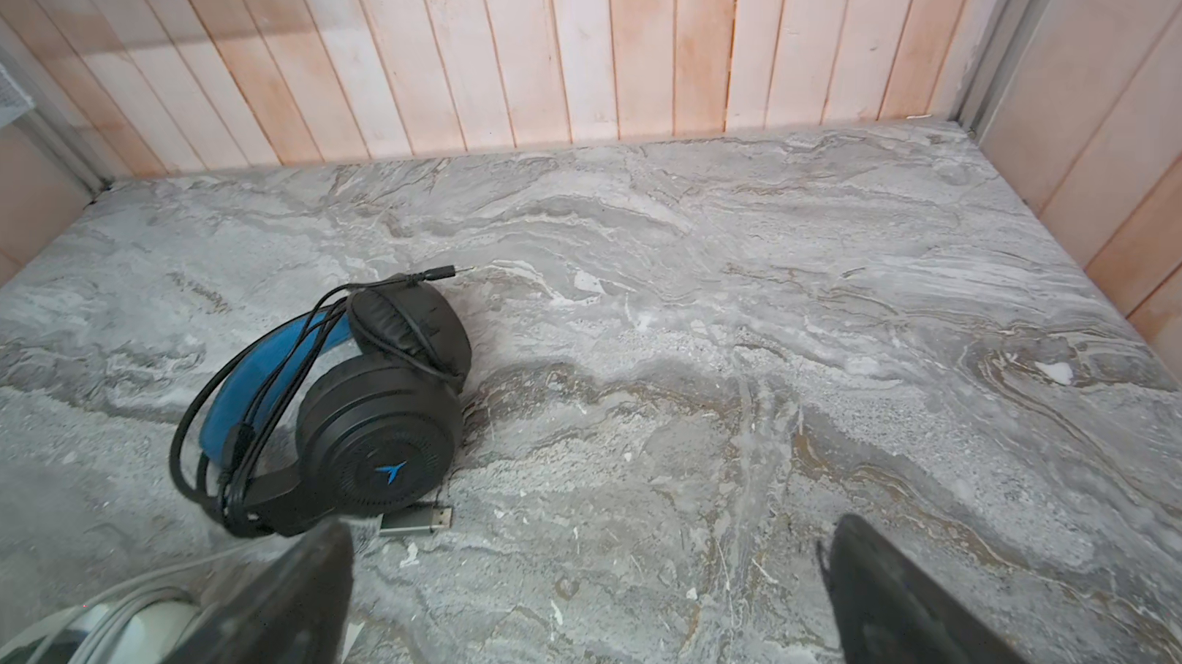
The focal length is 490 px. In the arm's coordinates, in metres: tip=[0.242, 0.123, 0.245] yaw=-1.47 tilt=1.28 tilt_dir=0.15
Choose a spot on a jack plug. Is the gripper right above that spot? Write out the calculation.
Jack plug: at (444, 272)
Where the gripper would land: below the image
Offset right in the image: about -0.120 m
Offset up in the image: about 0.217 m
Image right, in the arm's axes = (cos(yaw), sin(yaw)) = (cos(-1.47), sin(-1.47)) = (0.101, -0.995)
Image up, in the arm's axes = (-sin(yaw), cos(yaw)) = (0.995, 0.101)
Move = offset right * image right + offset up * image up = -0.120 * (0.101, -0.995) + 0.217 * (0.995, 0.101) = (0.204, 0.141) m
Target = tip + move = (0.242, 0.123) + (0.204, 0.141) = (0.446, 0.264) m
Distance to move = sqrt(0.204^2 + 0.141^2) = 0.248 m
Lined up (within 0.02 m)? 0.248 >= 0.02, so no
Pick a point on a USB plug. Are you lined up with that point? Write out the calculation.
USB plug: at (417, 519)
Where the gripper would land: below the image
Offset right in the image: about -0.148 m
Offset up in the image: about 0.095 m
Image right, in the arm's axes = (cos(yaw), sin(yaw)) = (cos(-1.47), sin(-1.47)) = (0.101, -0.995)
Image up, in the arm's axes = (-sin(yaw), cos(yaw)) = (0.995, 0.101)
Move = offset right * image right + offset up * image up = -0.148 * (0.101, -0.995) + 0.095 * (0.995, 0.101) = (0.080, 0.157) m
Target = tip + move = (0.242, 0.123) + (0.080, 0.157) = (0.322, 0.280) m
Distance to move = sqrt(0.080^2 + 0.157^2) = 0.176 m
Lined up (within 0.02 m)? 0.176 >= 0.02, so no
